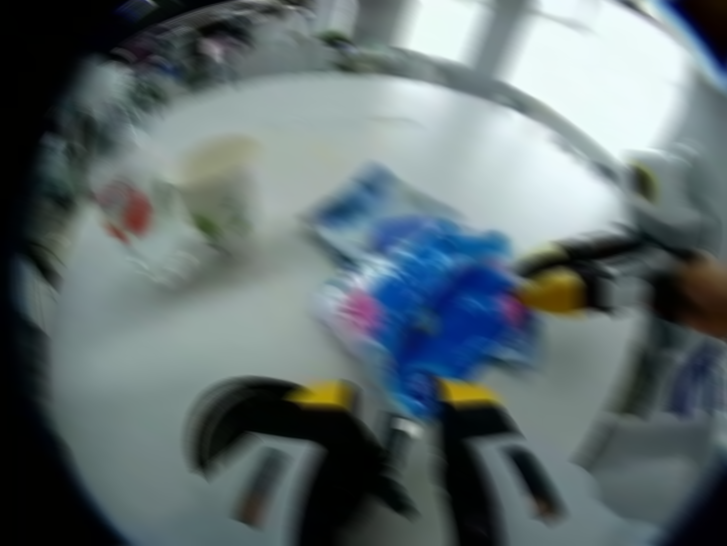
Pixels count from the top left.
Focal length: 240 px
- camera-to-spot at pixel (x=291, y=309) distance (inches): 6.2
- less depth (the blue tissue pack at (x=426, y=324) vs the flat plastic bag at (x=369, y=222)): blue tissue pack
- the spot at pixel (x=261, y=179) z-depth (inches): 9.0
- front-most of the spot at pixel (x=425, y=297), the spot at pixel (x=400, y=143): spot at pixel (x=425, y=297)
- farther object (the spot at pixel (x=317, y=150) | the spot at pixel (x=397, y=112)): spot at pixel (x=397, y=112)
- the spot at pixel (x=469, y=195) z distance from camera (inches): 11.3
